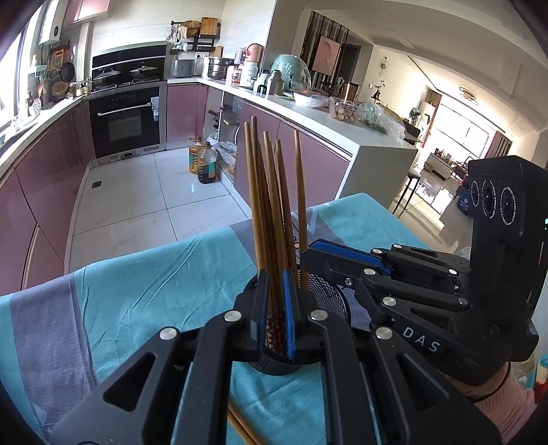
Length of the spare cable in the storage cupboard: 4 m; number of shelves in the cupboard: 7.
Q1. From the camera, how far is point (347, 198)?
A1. approximately 0.47 metres

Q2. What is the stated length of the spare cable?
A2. 4 m

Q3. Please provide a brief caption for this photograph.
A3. Gripper above a blue-covered table in a kitchen

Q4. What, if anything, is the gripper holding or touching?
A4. Possibly one of the long thin brown sticks

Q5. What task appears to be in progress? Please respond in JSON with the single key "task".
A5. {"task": "handling long thin sticks at a black mesh cup"}

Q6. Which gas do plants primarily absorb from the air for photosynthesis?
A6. Carbon dioxide

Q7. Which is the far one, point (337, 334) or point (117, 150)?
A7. point (117, 150)

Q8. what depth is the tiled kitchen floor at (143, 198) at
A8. approximately 1.37 metres

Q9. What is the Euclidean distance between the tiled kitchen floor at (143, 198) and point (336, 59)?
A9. approximately 3.61 metres

